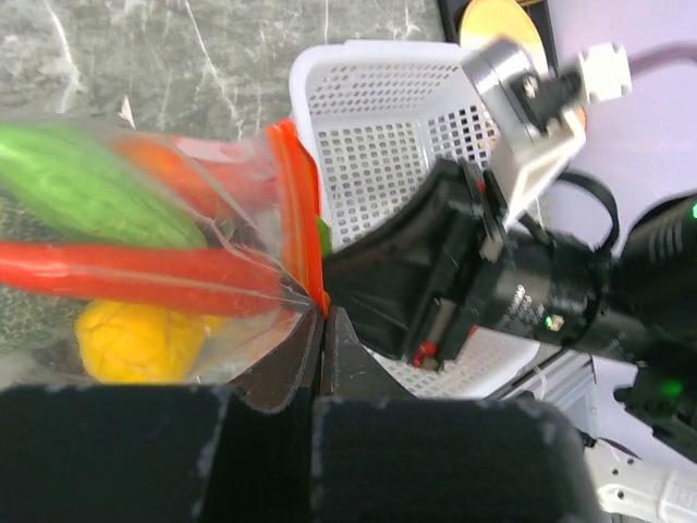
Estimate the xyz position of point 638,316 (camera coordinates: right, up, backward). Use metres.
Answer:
(0.135, -0.024, -0.195)

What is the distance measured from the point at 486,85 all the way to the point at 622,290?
0.374 ft

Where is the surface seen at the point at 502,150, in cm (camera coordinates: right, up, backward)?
(6.9, 5.1, -19.0)

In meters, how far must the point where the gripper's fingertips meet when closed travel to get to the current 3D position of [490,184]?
0.104

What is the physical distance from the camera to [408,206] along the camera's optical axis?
0.221m

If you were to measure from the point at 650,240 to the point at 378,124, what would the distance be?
361mm

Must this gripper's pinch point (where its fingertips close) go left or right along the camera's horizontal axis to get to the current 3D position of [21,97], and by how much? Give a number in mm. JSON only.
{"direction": "left", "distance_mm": 236}

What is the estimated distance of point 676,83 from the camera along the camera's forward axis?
57.2 cm

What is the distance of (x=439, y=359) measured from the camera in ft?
0.712

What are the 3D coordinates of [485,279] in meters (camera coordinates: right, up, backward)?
(0.061, -0.007, -0.189)

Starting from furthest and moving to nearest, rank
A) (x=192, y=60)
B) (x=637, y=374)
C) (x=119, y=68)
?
(x=192, y=60) > (x=119, y=68) > (x=637, y=374)

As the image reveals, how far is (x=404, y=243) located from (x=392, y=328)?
0.166 ft

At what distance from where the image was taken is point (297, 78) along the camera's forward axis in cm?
32.4

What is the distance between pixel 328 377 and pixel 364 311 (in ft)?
0.468

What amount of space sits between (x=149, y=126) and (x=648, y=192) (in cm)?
67.5

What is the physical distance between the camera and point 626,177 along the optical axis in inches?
25.55

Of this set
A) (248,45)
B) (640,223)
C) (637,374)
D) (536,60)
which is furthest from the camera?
(536,60)

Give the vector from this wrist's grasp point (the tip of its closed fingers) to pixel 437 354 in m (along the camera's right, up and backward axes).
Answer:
(0.052, -0.028, -0.068)

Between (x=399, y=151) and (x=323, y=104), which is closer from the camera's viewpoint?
(x=323, y=104)

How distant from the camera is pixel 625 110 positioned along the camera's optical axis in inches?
24.64

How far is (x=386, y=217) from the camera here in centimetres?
49.7

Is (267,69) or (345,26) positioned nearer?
(267,69)

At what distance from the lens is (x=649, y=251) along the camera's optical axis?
17.7cm

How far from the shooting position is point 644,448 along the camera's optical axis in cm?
74.4

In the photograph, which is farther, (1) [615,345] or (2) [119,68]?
(2) [119,68]

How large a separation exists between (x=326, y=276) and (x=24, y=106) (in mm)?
275

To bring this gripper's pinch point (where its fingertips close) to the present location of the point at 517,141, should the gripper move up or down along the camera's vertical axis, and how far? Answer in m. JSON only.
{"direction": "up", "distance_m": 0.069}
